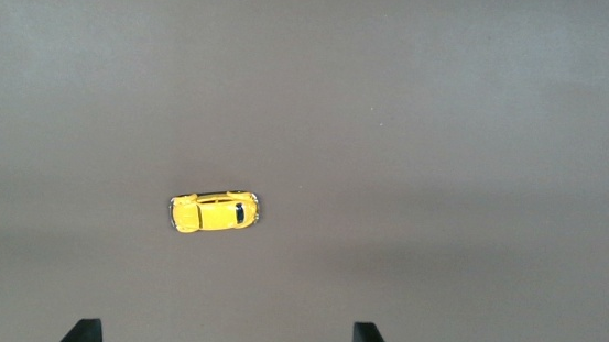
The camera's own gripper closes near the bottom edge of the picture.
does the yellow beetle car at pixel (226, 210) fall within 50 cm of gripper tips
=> Yes.
